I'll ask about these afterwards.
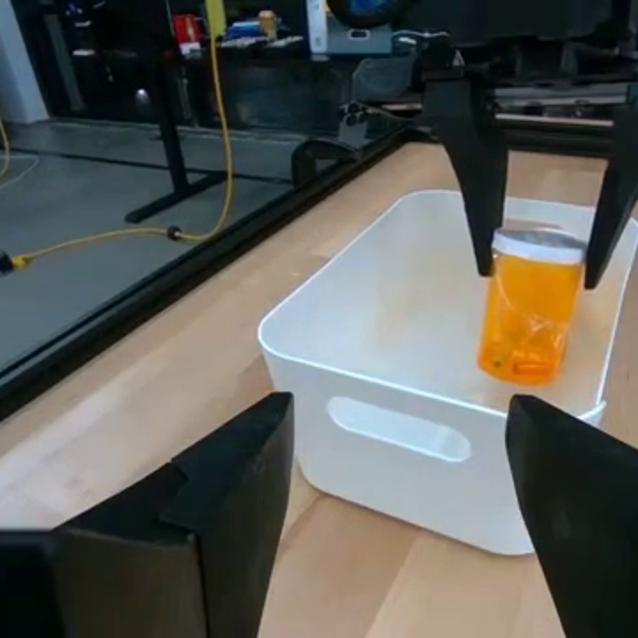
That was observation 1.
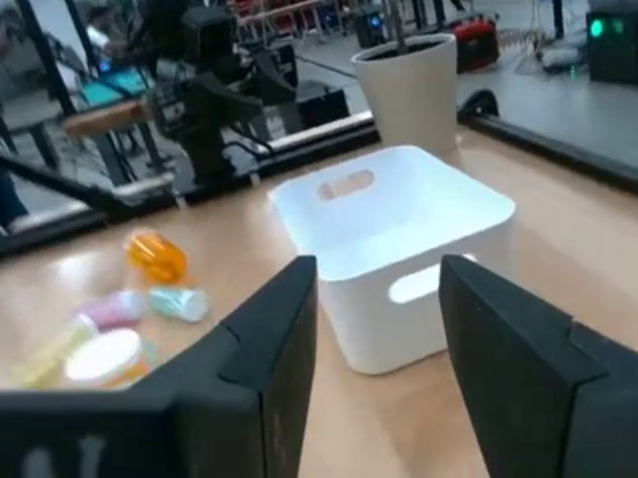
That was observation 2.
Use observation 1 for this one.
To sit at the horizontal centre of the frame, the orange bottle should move left.
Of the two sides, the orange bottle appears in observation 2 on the left.
